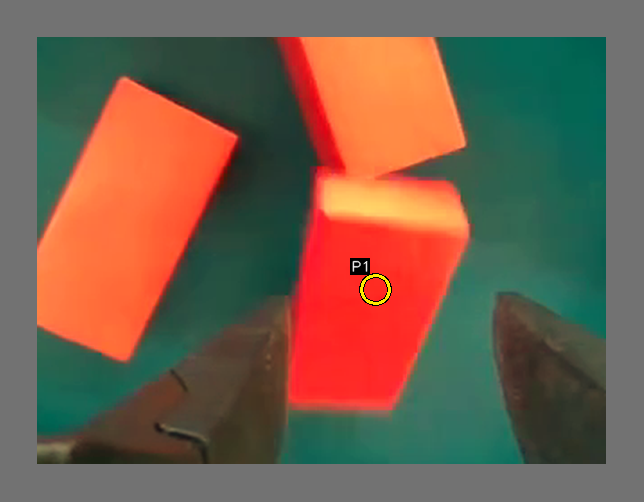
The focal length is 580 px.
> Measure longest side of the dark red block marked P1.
2.1 in
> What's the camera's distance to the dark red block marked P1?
4.7 in
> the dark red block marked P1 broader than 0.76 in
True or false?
true
